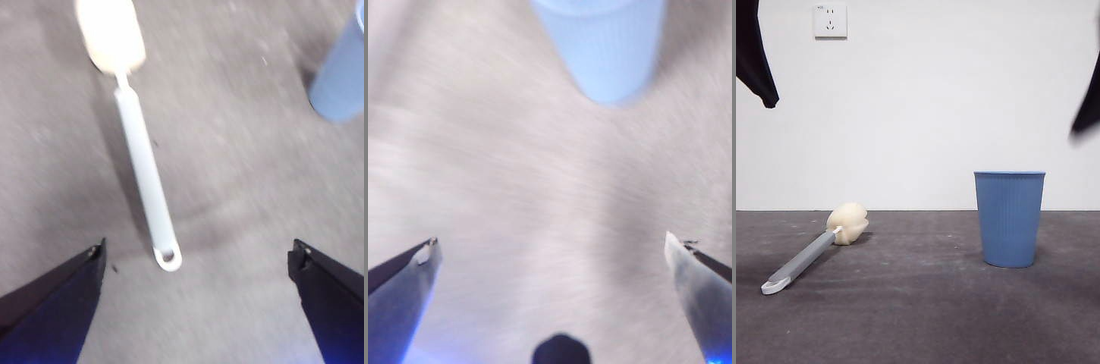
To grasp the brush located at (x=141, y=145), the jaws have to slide left.
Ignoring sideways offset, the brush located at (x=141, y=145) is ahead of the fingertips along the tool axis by 17.4 cm.
